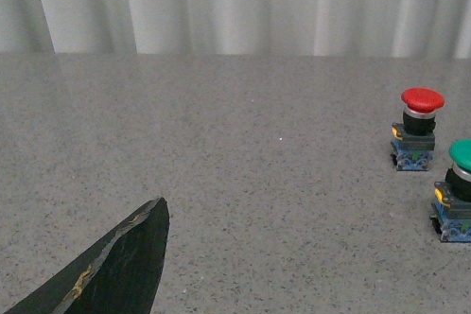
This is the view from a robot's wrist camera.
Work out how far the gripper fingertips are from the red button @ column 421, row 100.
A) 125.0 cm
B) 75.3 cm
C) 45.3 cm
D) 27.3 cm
D
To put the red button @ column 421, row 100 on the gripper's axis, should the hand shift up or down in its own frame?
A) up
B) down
B
